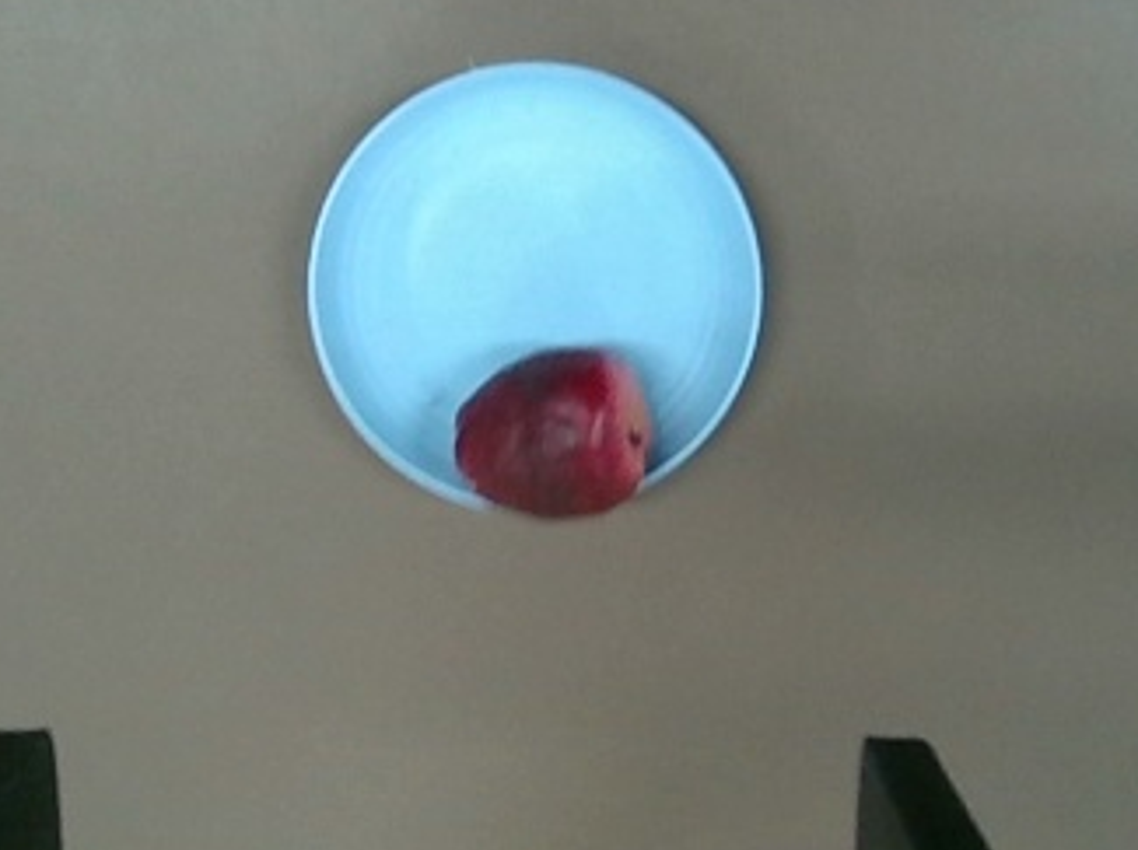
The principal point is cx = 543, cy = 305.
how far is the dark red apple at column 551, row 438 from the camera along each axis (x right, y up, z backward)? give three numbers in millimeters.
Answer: (3, -56, -566)
